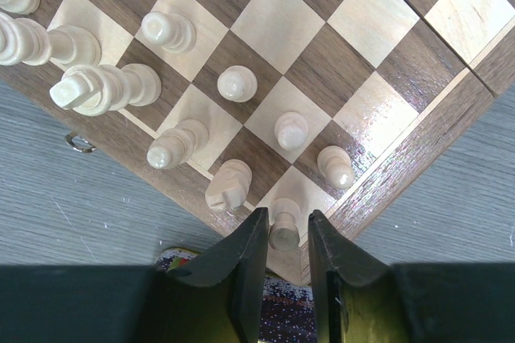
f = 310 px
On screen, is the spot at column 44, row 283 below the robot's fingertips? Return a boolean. True
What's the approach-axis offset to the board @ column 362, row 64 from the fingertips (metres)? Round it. 0.05 metres
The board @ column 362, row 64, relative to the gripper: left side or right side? Right
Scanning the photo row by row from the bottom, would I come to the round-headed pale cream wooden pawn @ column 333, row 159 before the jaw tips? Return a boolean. False
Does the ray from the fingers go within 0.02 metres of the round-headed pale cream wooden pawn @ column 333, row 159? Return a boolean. False
